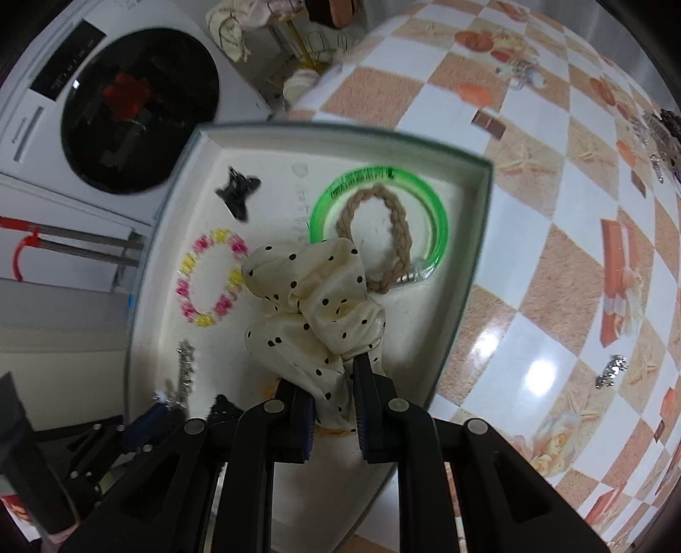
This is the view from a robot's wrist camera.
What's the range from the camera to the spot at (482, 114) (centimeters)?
around 14.1 cm
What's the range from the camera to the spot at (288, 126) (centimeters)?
around 14.2 cm
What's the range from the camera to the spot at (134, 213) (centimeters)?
around 60.8 cm
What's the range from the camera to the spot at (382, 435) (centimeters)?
around 6.8 cm
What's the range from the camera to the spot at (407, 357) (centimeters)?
around 14.0 cm
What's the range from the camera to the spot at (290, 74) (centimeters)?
around 88.9 cm
